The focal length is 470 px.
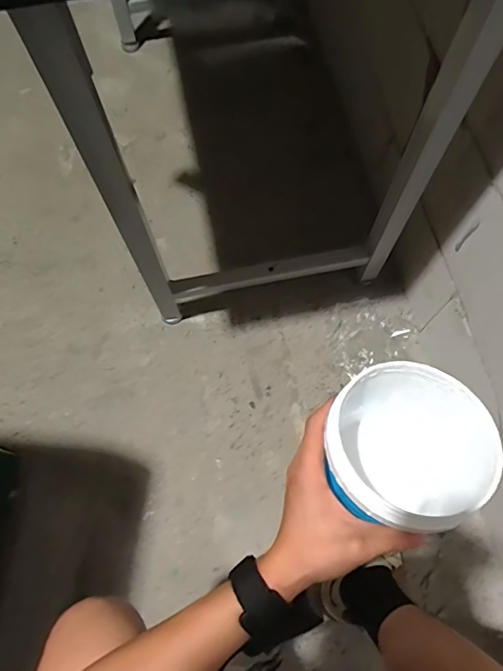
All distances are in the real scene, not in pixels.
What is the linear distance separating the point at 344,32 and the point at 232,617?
1.104 metres

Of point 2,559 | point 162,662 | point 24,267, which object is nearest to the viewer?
point 162,662

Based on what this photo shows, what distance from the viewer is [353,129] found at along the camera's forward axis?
99.0 cm

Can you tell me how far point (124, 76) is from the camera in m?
1.148

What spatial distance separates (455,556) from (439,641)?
34.1 centimetres

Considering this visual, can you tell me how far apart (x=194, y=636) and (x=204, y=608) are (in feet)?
0.064

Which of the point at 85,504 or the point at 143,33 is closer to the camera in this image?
the point at 85,504

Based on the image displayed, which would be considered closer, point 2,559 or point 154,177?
point 2,559

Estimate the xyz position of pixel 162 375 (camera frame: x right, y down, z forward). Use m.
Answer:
(-0.179, 0.080, 0.938)

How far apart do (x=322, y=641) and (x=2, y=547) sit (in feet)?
1.856

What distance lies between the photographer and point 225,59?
109.9 cm

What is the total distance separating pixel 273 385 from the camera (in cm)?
93.5

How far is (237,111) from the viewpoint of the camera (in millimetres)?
1048

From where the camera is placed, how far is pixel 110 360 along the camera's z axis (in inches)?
37.20

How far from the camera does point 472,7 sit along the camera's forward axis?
48.3 centimetres

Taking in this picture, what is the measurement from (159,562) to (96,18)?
3.828 feet

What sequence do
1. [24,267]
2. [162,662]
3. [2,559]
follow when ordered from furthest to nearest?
1. [24,267]
2. [2,559]
3. [162,662]

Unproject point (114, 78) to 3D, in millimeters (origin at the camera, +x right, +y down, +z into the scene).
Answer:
(-332, -621, 1131)

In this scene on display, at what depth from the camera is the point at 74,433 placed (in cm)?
89.9

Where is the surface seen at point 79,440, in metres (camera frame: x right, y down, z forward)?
(-0.329, 0.201, 0.895)

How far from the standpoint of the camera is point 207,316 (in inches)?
38.16

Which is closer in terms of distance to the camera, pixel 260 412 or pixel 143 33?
pixel 260 412

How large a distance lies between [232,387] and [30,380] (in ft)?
1.305
